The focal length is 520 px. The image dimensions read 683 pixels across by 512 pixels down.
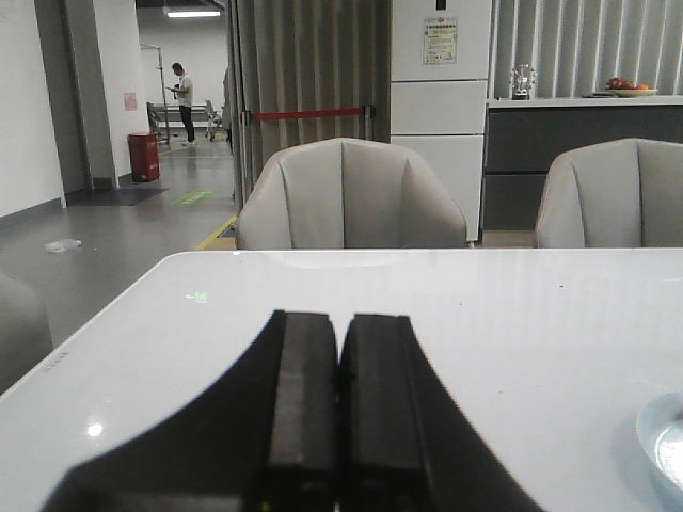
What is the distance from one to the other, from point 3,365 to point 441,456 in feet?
2.367

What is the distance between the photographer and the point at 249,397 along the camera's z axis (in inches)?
3.32

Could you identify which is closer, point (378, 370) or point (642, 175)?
point (378, 370)

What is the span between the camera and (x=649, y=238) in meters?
1.087

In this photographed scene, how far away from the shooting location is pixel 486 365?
0.535m

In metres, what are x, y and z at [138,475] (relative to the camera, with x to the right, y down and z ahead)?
(-0.025, 0.030, 0.066)

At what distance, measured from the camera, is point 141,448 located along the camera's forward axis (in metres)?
0.071

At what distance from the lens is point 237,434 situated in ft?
0.246

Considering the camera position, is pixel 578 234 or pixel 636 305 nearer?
pixel 636 305

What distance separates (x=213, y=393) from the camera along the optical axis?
85 mm

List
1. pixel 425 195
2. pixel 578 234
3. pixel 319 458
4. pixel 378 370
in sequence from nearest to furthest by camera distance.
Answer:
pixel 319 458, pixel 378 370, pixel 578 234, pixel 425 195

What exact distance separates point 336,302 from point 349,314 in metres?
0.044

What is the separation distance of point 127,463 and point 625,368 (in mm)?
563

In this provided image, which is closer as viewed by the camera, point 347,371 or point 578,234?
point 347,371

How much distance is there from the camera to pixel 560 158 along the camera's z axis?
1123 mm

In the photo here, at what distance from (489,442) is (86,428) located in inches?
13.15

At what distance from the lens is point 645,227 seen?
109.2cm

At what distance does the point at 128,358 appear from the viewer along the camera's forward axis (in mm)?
563

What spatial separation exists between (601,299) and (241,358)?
2.312 feet

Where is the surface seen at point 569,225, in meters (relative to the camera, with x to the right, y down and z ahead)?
(0.450, -0.013, 1.043)

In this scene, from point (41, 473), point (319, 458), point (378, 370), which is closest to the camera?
point (319, 458)

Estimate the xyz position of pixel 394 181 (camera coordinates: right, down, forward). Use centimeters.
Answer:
(11.9, -11.6, 119.5)

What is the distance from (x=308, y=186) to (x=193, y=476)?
114.2cm
